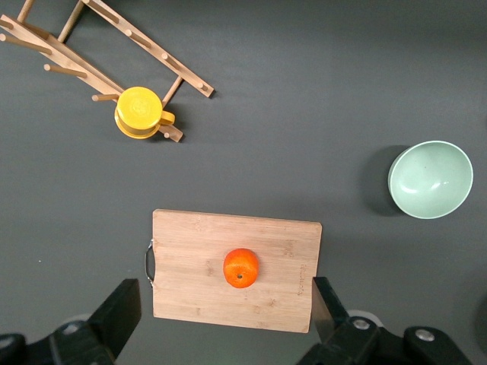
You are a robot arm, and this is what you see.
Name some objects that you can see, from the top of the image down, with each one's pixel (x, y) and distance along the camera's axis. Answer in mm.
wooden mug rack: [24, 34]; 464 mm
yellow mug: [139, 113]; 452 mm
light green bowl: [431, 179]; 534 mm
wooden cutting board: [189, 249]; 590 mm
orange fruit: [240, 268]; 532 mm

